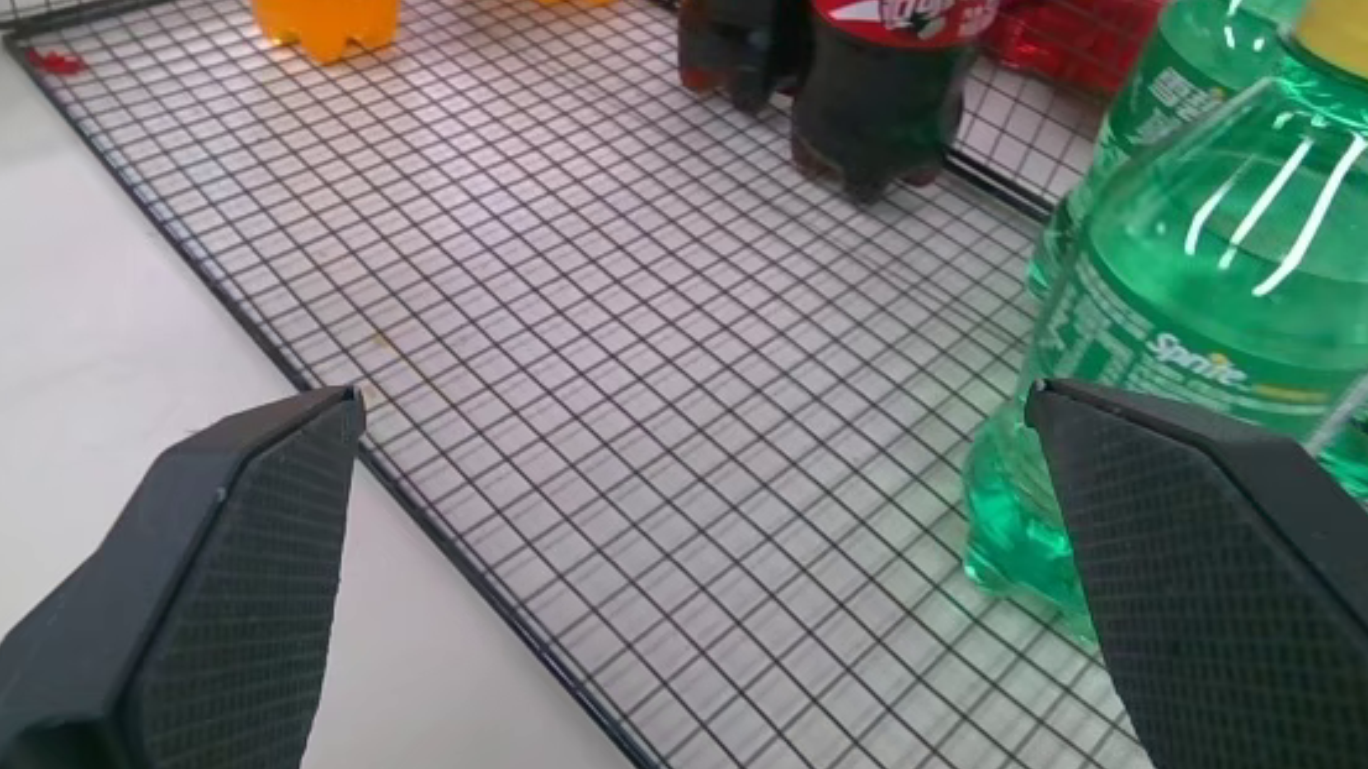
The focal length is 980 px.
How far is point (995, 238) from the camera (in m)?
0.366
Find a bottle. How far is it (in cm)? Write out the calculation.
Location: (1238, 278)
Endpoints: (1111, 180), (1347, 419)
Apparent size = √((1347 - 1111)² + (419 - 180)²) = 336 px
Real size ≈ 6.5 cm
Distance = focal length · real size / apparent size = 980 · 6.5 / 336 = 19.0 cm
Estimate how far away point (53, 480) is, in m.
0.260
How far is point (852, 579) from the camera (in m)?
0.257
